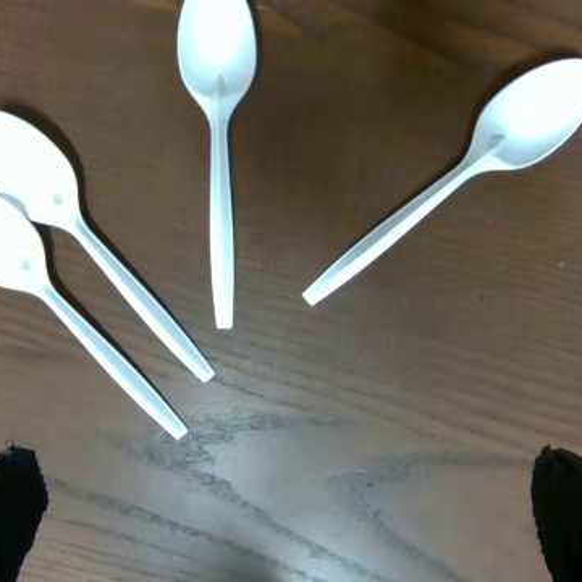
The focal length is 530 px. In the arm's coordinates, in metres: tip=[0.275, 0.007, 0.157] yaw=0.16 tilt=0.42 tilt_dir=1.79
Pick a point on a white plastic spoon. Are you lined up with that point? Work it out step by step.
White plastic spoon: pixel (217, 26)
Spot straight below the gripper: (287, 345)
Error right in the picture ≈ -0.034 m
Error up in the picture ≈ 0.151 m
Picture right, in the arm's axes = (cos(yaw), sin(yaw)) = (cos(0.16), sin(0.16)) = (0.987, 0.159)
Picture up, in the arm's axes = (-sin(yaw), cos(yaw)) = (-0.159, 0.987)
Move = error right × picture right + error up × picture up = -0.034 × (0.987, 0.159) + 0.151 × (-0.159, 0.987) = (-0.058, 0.144) m
New position = tip + move = (0.275, 0.007) + (-0.058, 0.144) = (0.217, 0.151) m
Distance to move = √((-0.058)² + 0.144²) = 0.155 m
Lined up (within 0.02 m)? 0.155 ≥ 0.02, so no
